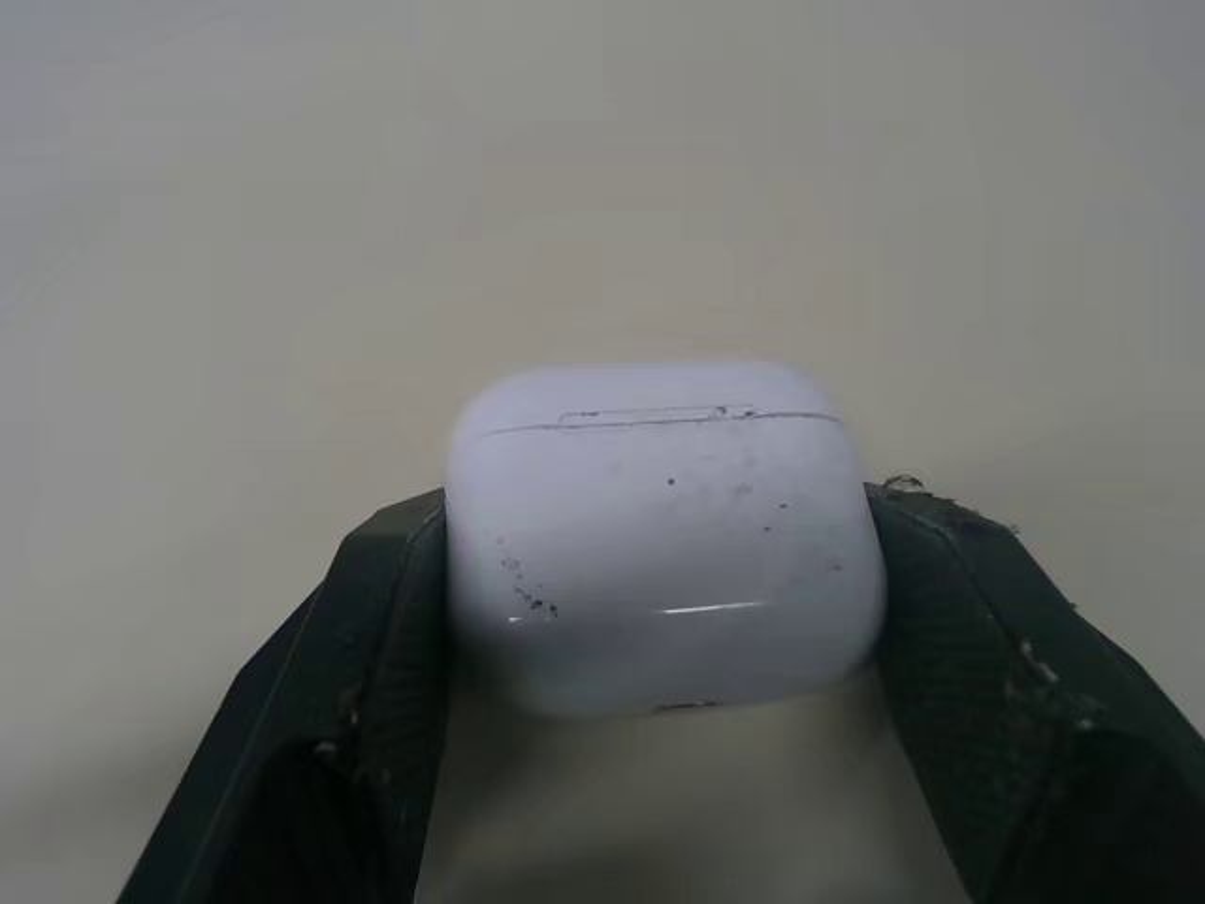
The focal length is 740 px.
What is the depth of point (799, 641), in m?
0.079
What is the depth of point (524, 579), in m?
0.077
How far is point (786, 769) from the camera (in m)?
0.090
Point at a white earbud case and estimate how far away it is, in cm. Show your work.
Location: (663, 537)
Endpoints: (449, 548), (874, 530)
Size in pixels = √((874 − 449)² + (548 − 530)²) = 425 px
Physical size ≈ 4.7 cm
Depth = focal length × physical size / size in pixels = 740 × 4.7 / 425 = 8.2 cm
